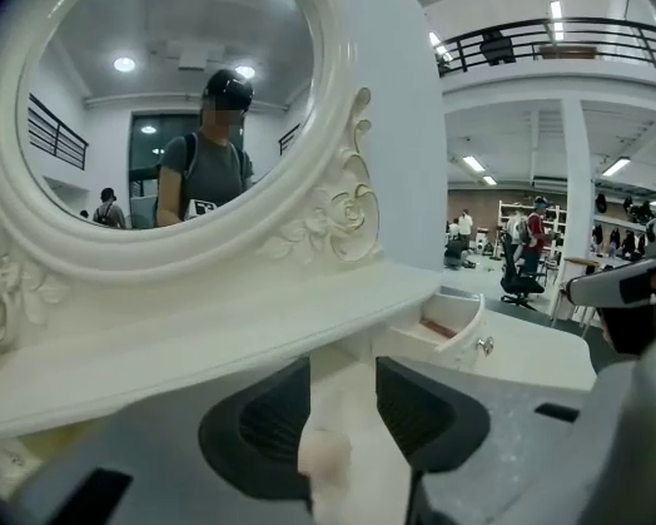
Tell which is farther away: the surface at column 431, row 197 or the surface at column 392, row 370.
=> surface at column 431, row 197
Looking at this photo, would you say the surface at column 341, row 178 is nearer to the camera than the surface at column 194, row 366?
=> no
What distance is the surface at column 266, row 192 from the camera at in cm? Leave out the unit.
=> 20.7
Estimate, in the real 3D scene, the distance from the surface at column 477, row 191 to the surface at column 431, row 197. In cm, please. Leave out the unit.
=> 433.4
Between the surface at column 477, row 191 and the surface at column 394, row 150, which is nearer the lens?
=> surface at column 394, row 150
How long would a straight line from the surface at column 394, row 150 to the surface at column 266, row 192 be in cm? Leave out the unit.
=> 33.6
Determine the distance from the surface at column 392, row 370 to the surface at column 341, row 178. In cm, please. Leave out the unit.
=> 26.8
